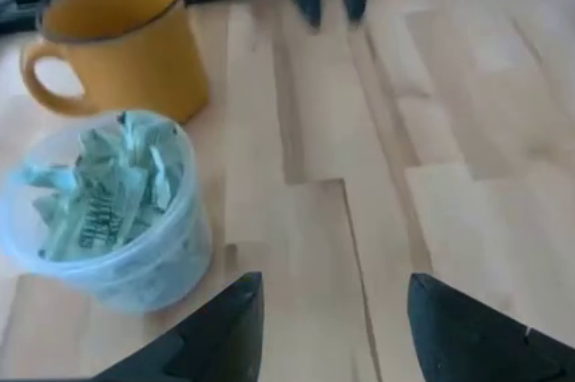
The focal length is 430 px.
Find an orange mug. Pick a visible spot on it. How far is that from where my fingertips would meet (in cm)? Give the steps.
Where the fingertips would meet: pixel (338, 292), depth ≈ 11.0 cm
Orange mug: pixel (143, 39), depth ≈ 29.6 cm
Ahead = object depth − fingertip depth = 29.6 − 11.0 = 18.6 cm
Right of the fingertips ≈ -11.6 cm
Down from the fingertips ≈ -14.1 cm
Total distance = √(ahead² + right² + down²) = √(18.6² + (-11.6)² + (-14.1)²) = 26.1 cm
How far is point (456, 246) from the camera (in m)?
0.272
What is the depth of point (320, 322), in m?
0.254
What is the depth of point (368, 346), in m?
0.243
